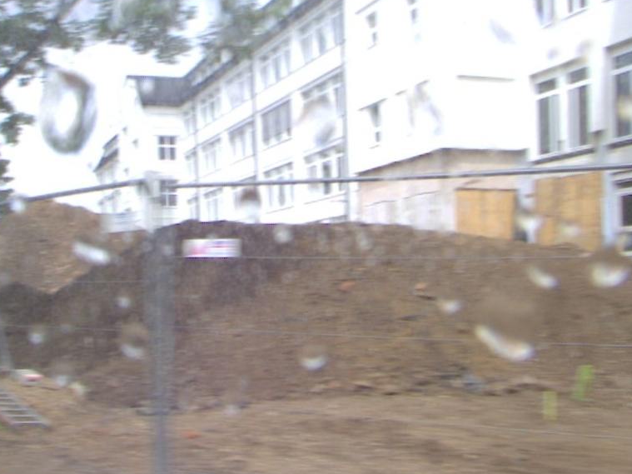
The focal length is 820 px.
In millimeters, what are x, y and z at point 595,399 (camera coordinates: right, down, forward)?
(3052, 1738, 9363)

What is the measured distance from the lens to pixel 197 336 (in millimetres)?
11339

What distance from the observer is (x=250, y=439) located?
707cm

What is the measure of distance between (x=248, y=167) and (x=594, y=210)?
3327 centimetres

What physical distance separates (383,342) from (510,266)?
2880 millimetres

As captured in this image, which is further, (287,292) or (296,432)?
(287,292)

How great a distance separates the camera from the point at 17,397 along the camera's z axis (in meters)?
9.45

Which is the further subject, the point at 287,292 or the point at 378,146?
the point at 378,146

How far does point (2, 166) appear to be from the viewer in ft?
50.2

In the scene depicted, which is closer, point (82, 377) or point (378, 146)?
point (82, 377)

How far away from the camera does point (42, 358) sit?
1284 centimetres

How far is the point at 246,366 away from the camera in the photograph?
10512 mm

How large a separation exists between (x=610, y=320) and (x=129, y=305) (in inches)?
278

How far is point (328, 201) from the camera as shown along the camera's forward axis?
48.7m

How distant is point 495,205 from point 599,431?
26.3m

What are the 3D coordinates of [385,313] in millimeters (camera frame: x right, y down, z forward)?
(911, 1012, 11280)

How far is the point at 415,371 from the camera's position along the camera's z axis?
10295mm

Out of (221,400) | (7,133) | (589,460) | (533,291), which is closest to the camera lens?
(589,460)

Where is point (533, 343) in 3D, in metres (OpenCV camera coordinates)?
(2.91, 1.41, 11.46)

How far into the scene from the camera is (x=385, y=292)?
11.6 metres

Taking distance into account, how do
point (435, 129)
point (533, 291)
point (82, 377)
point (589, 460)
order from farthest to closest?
point (435, 129)
point (533, 291)
point (82, 377)
point (589, 460)

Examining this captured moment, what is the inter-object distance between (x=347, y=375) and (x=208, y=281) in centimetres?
331

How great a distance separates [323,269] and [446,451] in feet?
17.6
